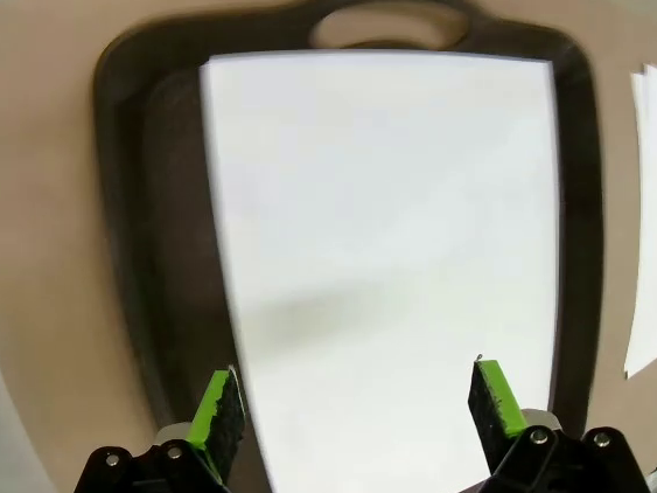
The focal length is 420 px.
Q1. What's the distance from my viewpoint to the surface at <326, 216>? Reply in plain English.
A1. The surface at <326, 216> is at a depth of 0.207 meters.

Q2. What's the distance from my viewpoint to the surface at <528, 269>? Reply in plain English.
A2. The surface at <528, 269> is at a depth of 0.256 meters.

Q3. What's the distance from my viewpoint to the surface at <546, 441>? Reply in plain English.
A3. The surface at <546, 441> is at a depth of 0.089 meters.

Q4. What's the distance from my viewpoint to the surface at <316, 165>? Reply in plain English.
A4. The surface at <316, 165> is at a depth of 0.201 meters.

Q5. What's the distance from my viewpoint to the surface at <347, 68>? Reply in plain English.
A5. The surface at <347, 68> is at a depth of 0.198 meters.

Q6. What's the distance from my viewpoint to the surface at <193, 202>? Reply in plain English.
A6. The surface at <193, 202> is at a depth of 0.186 meters.

